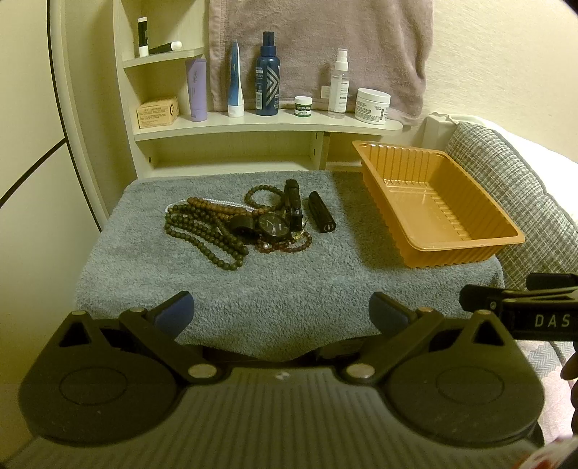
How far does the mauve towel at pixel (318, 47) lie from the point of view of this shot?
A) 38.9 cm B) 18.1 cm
A

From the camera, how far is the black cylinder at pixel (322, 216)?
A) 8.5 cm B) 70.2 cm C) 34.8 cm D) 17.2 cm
C

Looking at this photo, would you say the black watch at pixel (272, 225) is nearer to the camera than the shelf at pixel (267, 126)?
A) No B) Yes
B

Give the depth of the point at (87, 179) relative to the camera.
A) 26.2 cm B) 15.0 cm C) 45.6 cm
C

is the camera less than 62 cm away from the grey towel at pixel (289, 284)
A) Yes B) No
A

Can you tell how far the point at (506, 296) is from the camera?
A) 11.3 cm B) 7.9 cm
A

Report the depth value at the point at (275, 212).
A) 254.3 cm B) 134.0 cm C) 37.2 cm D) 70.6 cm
C

